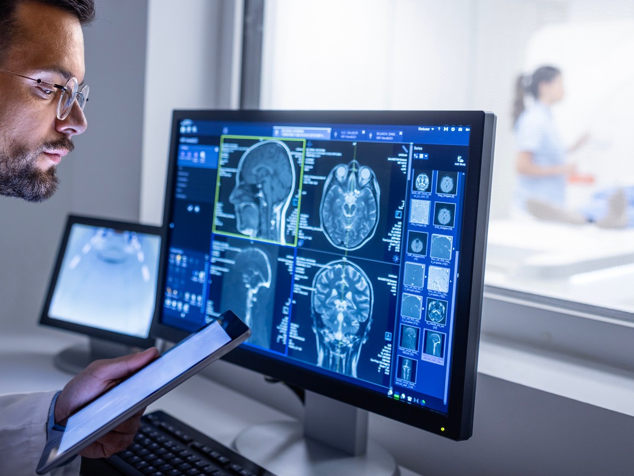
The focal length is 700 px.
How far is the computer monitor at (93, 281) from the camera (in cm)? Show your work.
Endpoints: (117, 221), (96, 338)
True size: about 25.4 cm
Apparent size = sqrt((117 - 96)^2 + (338 - 221)^2) = 119 px
Depth = focal length * true size / apparent size = 700 * 25.4 / 119 = 149.4 cm
